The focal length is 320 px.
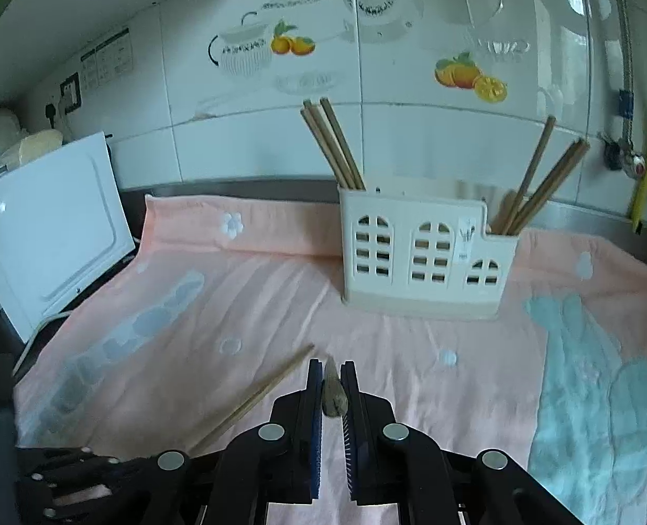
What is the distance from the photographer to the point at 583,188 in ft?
1.171

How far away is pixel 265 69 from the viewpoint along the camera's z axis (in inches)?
16.15

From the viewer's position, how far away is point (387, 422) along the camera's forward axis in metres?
0.087

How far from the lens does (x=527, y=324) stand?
326 mm

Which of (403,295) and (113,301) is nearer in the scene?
(403,295)

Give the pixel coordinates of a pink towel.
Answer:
[233, 300]

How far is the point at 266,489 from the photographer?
0.063 meters

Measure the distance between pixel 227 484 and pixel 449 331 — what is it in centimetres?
31.8

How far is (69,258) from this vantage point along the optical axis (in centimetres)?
40.9

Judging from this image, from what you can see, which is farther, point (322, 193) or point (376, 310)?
point (322, 193)

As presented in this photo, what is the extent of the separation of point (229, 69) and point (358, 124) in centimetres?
22.0

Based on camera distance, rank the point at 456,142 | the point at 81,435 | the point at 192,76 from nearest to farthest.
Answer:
the point at 81,435 < the point at 456,142 < the point at 192,76

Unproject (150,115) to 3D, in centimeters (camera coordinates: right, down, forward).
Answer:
(-31.8, -27.9, 49.1)

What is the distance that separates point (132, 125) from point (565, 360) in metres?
0.777

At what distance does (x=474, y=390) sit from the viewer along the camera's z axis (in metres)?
0.258

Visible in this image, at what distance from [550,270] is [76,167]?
75.6cm

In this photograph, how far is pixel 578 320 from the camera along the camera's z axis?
31.9cm

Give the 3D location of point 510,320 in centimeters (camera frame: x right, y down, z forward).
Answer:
(22.5, 6.5, 33.7)
